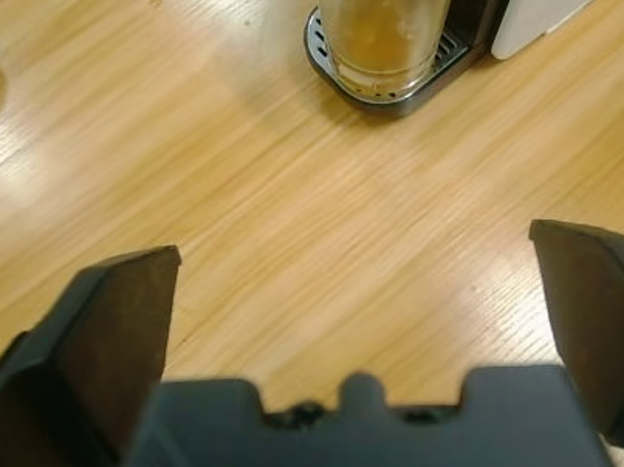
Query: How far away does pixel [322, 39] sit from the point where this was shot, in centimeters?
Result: 28.9
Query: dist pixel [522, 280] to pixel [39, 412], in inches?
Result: 9.7
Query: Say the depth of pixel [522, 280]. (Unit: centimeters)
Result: 25.6
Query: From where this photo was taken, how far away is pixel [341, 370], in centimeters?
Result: 25.1
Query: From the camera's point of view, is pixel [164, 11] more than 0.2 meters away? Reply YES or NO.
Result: YES.
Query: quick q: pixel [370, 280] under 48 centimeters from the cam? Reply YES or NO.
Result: YES.
